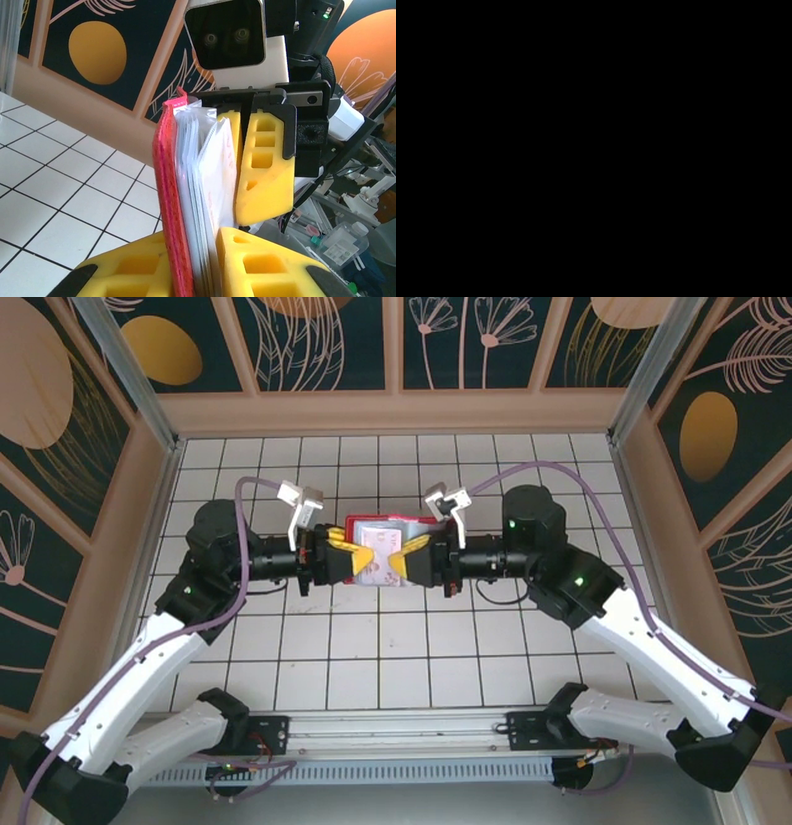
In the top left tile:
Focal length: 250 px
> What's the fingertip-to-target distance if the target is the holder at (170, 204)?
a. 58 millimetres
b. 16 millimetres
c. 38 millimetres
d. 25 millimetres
c. 38 millimetres
